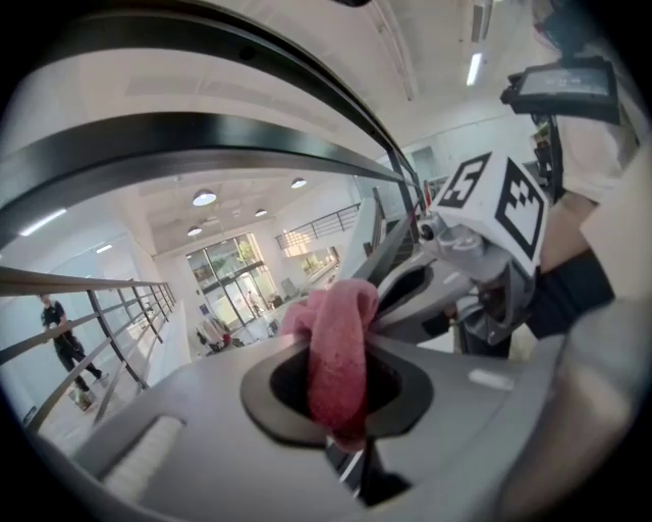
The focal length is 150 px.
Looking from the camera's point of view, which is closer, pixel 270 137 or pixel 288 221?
pixel 270 137

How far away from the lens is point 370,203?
434.5 centimetres

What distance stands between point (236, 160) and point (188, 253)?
7387mm

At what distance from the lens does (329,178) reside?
18.112ft

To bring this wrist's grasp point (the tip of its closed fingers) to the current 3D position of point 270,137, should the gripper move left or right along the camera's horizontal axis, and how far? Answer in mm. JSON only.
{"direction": "left", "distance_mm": 54}

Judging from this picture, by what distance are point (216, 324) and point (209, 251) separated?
3.08 meters

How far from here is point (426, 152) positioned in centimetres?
403.9

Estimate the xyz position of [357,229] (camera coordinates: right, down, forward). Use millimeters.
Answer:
(681, -604, 3581)

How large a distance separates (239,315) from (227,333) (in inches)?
41.58

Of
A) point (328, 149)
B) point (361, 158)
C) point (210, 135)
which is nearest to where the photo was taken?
point (210, 135)

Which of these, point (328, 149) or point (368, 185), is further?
point (368, 185)

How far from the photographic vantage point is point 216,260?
5813mm

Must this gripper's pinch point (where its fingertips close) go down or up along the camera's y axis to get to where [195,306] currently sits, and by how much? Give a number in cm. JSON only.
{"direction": "down", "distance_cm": 197.3}

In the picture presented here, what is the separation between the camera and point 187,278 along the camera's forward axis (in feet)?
15.70

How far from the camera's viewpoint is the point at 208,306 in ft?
17.06

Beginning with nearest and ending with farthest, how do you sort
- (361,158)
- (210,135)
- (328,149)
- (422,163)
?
(210,135) → (328,149) → (361,158) → (422,163)

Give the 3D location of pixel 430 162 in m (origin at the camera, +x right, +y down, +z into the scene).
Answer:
(3.383, -3.078, 4.084)

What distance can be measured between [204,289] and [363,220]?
6.61m

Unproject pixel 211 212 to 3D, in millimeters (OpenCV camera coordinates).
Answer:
(-4463, -1631, 4923)

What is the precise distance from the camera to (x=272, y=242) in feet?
23.82

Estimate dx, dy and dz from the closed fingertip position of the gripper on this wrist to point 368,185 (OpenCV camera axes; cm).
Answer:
(142.4, -258.0, 503.6)

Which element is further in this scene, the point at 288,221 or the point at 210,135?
the point at 288,221

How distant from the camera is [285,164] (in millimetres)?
138

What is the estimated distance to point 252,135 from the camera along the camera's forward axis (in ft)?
0.28

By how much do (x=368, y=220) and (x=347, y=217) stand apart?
1.83 meters

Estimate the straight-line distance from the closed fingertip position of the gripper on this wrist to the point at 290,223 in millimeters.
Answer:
7118

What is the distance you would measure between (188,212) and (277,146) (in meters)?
6.38
